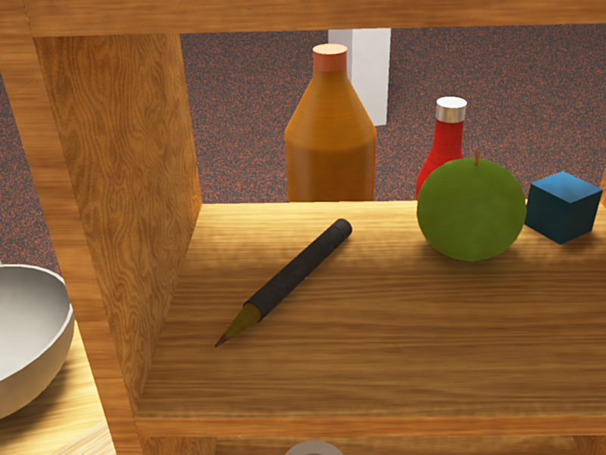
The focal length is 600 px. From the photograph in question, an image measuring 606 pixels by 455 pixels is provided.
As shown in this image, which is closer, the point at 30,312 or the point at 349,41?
the point at 30,312

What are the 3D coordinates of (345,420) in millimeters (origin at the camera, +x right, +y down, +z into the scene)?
(22, 97, 301)

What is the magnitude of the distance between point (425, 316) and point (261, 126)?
2.484 metres

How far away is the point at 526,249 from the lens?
41.9 centimetres

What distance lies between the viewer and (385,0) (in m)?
0.194

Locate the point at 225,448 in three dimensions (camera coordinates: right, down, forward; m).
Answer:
(-0.069, 0.196, 0.530)

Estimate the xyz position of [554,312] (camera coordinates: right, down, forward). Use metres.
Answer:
(0.153, 0.051, 0.363)

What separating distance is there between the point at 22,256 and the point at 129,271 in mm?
1814

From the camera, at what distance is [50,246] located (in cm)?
196.7

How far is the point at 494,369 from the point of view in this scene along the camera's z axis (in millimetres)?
325

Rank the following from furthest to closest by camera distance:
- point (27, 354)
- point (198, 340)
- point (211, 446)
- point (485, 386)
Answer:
point (27, 354)
point (211, 446)
point (198, 340)
point (485, 386)

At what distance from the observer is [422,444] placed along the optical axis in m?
0.528

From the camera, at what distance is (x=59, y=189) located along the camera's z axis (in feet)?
0.763

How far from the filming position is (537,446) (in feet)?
1.716

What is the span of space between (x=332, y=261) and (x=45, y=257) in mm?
1722

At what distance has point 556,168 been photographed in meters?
2.332

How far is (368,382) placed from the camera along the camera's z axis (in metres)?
0.319

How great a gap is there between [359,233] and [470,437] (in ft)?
0.755

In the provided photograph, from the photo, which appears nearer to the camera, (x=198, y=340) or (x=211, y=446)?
(x=198, y=340)

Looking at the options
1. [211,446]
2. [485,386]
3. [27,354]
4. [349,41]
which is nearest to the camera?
[485,386]

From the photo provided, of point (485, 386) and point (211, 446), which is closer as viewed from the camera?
point (485, 386)

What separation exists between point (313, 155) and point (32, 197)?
1998 mm

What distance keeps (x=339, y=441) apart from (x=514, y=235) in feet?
0.853
